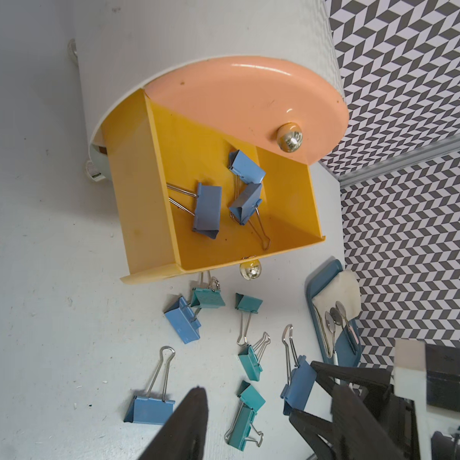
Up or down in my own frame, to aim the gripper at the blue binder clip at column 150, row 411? down
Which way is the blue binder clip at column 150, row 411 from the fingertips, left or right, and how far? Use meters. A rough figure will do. left by 0.12m
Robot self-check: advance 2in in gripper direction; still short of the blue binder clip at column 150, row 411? yes
